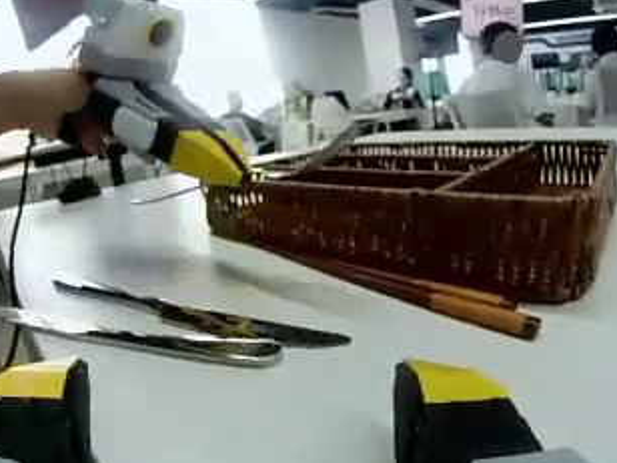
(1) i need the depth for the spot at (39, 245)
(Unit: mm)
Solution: 391
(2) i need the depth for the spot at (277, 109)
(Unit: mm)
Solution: 4300
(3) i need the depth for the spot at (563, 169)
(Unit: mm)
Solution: 375
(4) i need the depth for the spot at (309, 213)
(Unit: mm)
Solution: 299
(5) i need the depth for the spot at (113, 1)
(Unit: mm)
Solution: 257
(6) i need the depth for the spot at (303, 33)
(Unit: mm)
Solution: 5223
